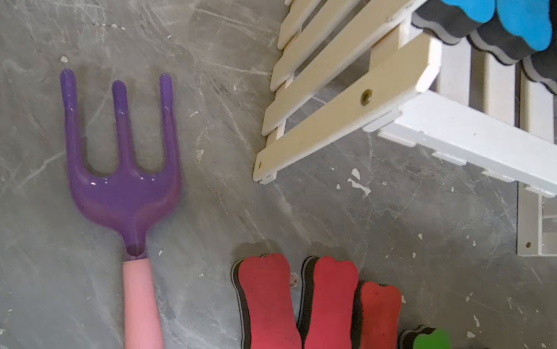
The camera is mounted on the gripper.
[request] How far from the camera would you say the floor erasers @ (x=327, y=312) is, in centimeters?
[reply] 26.2 centimeters
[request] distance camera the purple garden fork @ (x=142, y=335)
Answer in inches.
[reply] 8.3 inches
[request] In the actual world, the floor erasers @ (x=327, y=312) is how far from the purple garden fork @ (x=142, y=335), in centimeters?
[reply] 13.0 centimeters
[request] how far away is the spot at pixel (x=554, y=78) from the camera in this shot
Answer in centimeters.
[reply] 21.2 centimeters
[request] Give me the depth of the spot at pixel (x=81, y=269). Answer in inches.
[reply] 8.7 inches
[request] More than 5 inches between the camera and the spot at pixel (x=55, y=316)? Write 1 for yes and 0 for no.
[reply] 1
